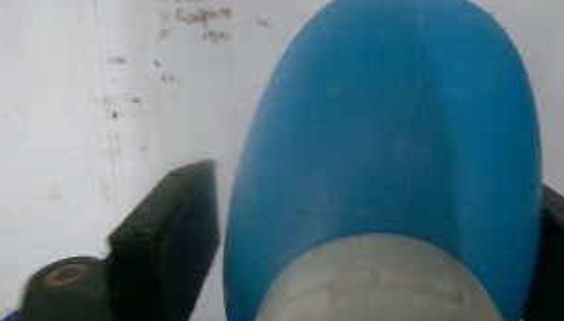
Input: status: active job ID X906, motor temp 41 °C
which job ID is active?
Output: The active job ID is X906.
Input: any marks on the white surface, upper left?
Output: Small brownish specks and smudges
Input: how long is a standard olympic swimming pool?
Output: An Olympic swimming pool is 50 metres long.
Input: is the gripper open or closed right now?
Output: The gripper is open, with its fingers apart on either side of a blue object.
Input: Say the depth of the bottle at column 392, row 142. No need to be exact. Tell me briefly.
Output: Measured from the camera, the bottle at column 392, row 142 is 7 centimeters away.
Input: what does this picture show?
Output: A close-up from above of a blue bottle with a whitish cap between dark gripper fingers, over a white surface with brown marks.
